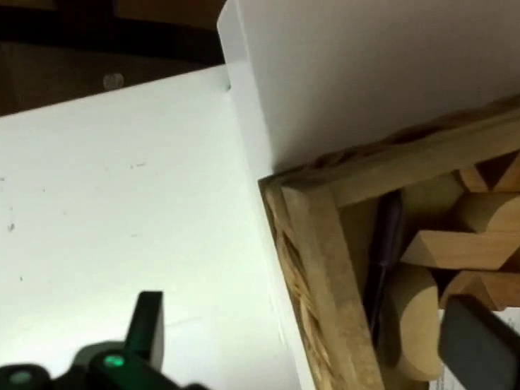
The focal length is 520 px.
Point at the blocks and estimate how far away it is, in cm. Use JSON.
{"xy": [464, 249], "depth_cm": 29.3}
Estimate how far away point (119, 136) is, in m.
0.495
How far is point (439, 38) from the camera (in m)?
0.374
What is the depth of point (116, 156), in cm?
49.7
